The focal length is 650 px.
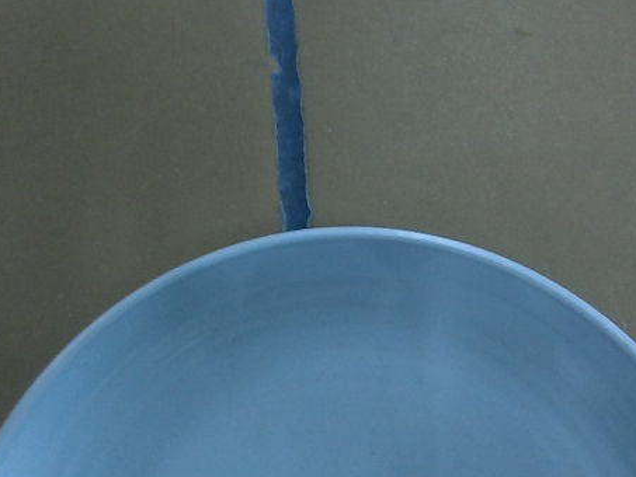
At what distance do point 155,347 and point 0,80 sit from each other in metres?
0.110

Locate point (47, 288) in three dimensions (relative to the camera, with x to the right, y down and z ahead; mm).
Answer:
(-83, 15, 201)

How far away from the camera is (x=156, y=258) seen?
20.2 centimetres

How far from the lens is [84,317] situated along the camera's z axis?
198 mm

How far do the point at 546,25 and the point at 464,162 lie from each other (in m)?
0.055

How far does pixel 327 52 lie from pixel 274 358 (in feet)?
0.334

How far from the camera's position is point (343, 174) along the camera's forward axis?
20.6 cm

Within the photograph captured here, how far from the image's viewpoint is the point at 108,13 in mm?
223

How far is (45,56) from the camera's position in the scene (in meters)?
0.220

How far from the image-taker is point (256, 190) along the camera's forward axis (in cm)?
20.6

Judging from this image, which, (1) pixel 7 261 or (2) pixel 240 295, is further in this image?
(1) pixel 7 261

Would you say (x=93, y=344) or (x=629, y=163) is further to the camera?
(x=629, y=163)

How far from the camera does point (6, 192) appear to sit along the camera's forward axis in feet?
0.687

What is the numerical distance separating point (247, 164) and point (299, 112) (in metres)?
0.024

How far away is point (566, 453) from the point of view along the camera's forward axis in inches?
6.88

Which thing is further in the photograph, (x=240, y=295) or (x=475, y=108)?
(x=475, y=108)

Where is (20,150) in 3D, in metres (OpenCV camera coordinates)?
(-0.096, -0.028, 0.213)

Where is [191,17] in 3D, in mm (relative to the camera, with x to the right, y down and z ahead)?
(-42, -74, 222)

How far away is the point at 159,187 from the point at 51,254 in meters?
0.039

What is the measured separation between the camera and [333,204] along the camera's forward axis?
20.3 cm

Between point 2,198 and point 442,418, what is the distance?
0.152 m
